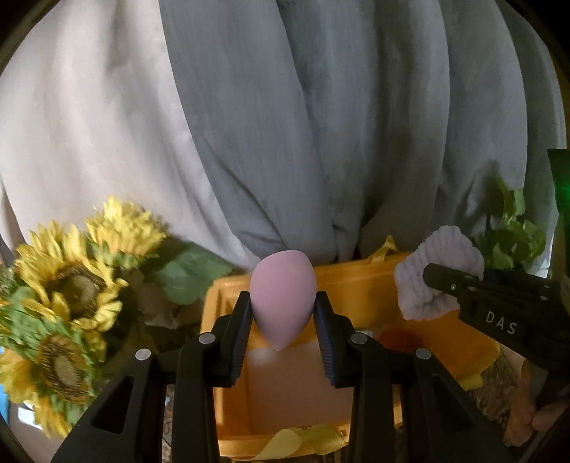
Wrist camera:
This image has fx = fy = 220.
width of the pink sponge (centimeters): 3
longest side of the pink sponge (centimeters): 5
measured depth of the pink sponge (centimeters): 10
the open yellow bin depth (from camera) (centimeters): 26
